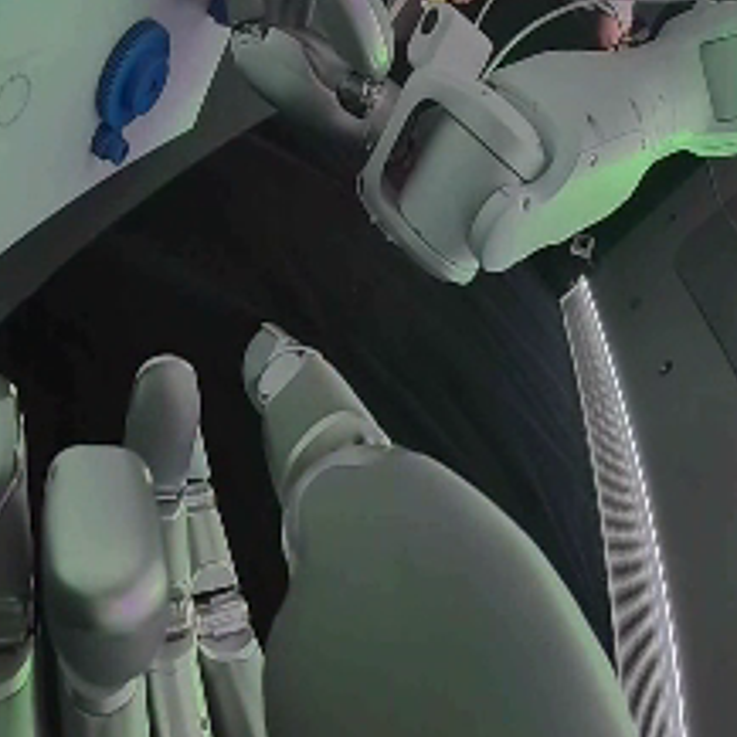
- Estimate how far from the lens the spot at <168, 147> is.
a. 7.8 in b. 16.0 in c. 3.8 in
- b
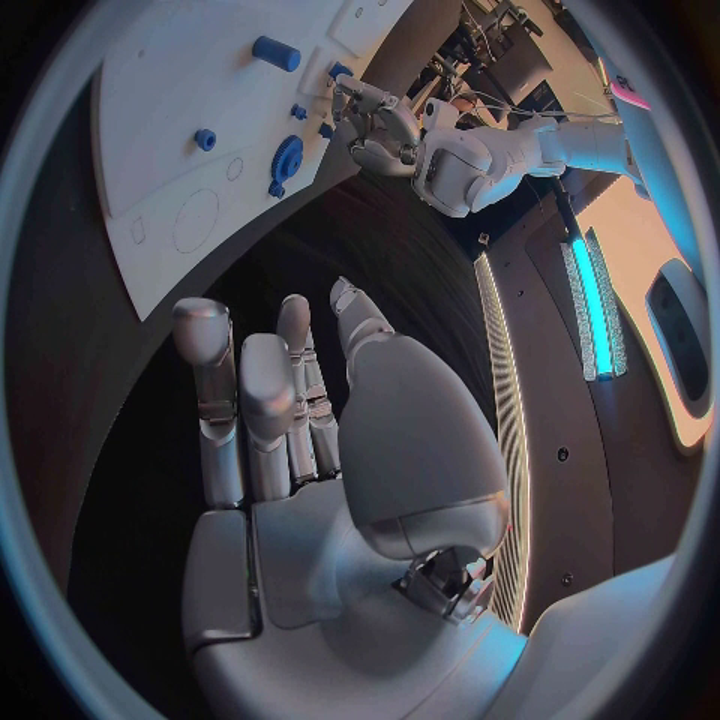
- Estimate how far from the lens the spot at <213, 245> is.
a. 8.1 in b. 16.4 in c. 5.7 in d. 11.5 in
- a
